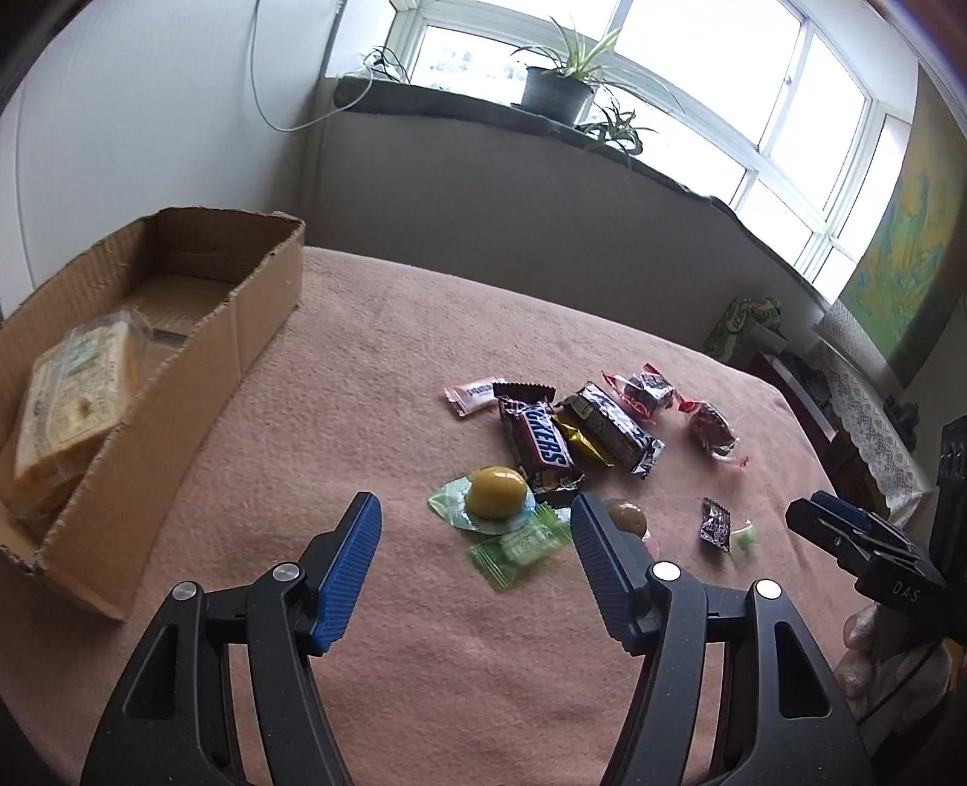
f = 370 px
In reality, the yellow round candy at (x=498, y=490) is 27 millimeters wide.
Out of the windowsill and the cardboard box, the one further from the camera is the windowsill.
The distance between the lens and the yellow round candy at (x=498, y=490) is 170 millimeters.
